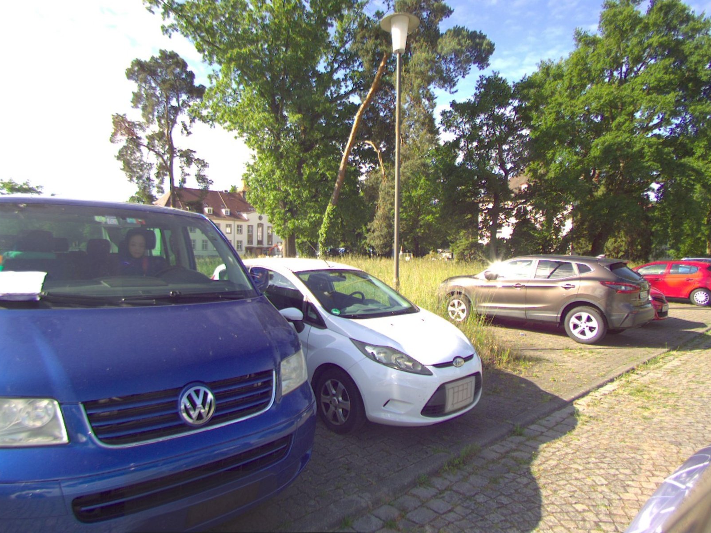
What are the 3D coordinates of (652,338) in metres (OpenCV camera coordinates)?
(5.70, 1.32, 8.95)

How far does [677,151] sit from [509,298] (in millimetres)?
41702

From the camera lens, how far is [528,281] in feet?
30.1

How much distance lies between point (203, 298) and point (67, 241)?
3.25m

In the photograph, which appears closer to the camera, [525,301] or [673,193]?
[525,301]

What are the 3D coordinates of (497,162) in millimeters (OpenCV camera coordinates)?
(12898, -9136, 41219)

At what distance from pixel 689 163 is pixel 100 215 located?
48.0 meters

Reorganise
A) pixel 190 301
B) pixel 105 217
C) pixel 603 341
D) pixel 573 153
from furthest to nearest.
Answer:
pixel 573 153 > pixel 603 341 > pixel 105 217 > pixel 190 301

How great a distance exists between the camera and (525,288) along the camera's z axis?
9.25 m

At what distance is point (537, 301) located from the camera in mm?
9112

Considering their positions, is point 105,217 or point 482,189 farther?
point 482,189

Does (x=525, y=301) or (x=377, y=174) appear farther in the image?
(x=377, y=174)

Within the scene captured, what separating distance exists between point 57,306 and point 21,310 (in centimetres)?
16

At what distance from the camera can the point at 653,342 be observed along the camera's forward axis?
337 inches

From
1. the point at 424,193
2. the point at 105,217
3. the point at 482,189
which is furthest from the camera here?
the point at 424,193

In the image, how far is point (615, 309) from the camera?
8.18m

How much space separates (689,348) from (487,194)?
3593cm

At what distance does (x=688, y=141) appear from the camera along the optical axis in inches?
1795

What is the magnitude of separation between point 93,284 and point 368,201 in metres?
31.1

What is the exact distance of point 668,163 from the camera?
39.5 m

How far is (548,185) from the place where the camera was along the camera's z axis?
1544 inches

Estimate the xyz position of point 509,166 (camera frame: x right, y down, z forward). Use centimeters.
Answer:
(1485, -939, 4395)

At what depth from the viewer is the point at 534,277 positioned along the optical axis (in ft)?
30.0
